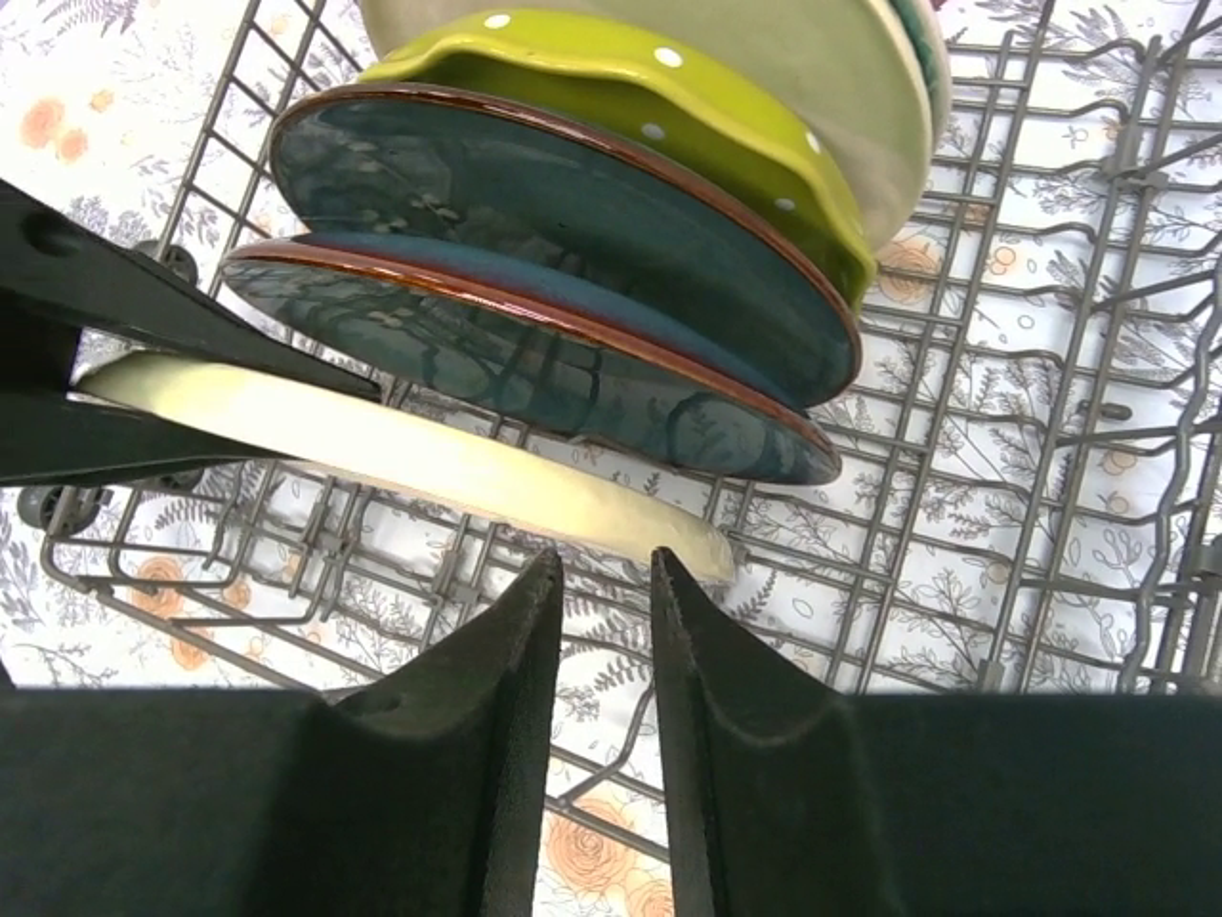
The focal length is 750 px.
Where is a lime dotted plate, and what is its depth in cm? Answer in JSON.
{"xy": [600, 71], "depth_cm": 18.7}
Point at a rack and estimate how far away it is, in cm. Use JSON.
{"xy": [1016, 530], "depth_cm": 31.4}
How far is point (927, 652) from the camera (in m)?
0.315
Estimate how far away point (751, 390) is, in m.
0.183
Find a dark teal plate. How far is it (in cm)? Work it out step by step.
Position in the image: (732, 268)
Edge pixels: (283, 116), (854, 325)
Size in the image = √((854 − 283)² + (325 − 116)²) = 608 px
Real size ≈ 17.0 cm
Depth = focal length × real size / size in the image = 750 × 17.0 / 608 = 21.0 cm
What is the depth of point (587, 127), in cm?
17.1
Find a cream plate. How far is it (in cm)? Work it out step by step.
Position in the image: (392, 449)
Edge pixels: (401, 492), (423, 419)
Size in the image = √((423 − 401)² + (492 − 419)²) = 76 px
Real size ≈ 1.6 cm
Depth = focal length × real size / size in the image = 750 × 1.6 / 76 = 15.8 cm
